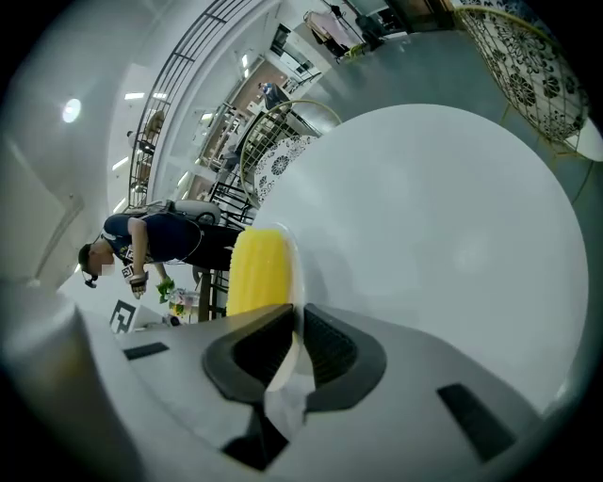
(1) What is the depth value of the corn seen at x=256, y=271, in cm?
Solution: 12 cm
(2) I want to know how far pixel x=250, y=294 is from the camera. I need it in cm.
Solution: 12 cm
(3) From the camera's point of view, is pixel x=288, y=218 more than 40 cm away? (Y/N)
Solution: N
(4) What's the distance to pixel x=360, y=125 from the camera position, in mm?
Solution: 178 mm
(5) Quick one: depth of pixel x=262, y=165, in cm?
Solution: 67 cm
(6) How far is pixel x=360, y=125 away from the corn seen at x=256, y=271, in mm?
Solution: 249 mm
